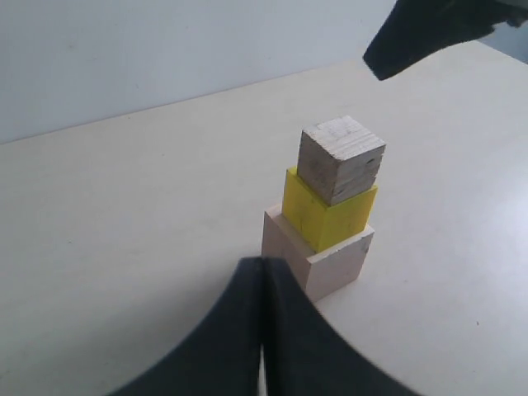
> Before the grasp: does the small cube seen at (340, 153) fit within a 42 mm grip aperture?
Nope.
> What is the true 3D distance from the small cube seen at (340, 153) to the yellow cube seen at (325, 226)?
74 mm.
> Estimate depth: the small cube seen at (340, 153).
311 mm.
